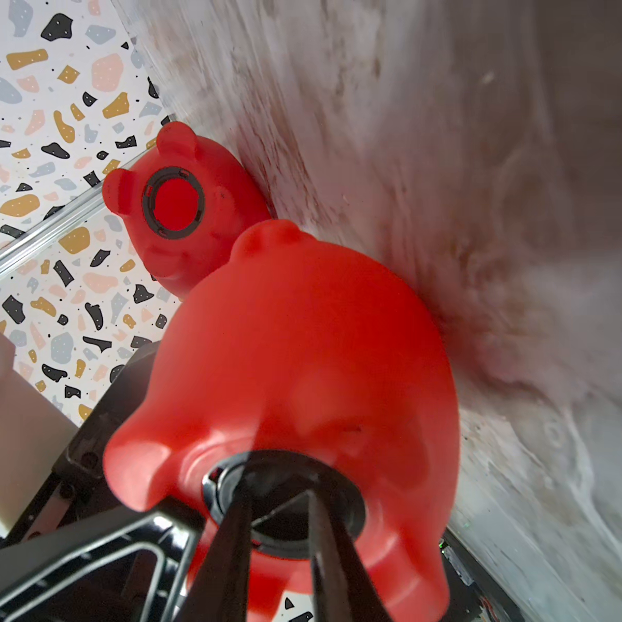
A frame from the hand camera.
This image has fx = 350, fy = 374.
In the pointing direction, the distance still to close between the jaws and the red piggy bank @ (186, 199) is 18 centimeters.
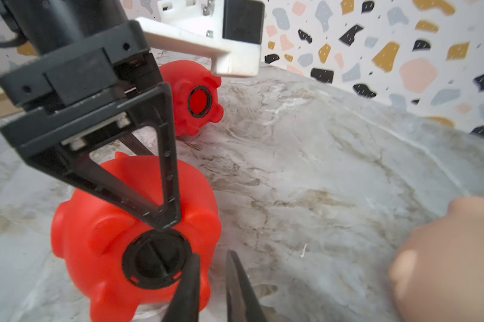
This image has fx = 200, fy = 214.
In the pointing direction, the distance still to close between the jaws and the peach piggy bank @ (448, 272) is 2 centimeters.
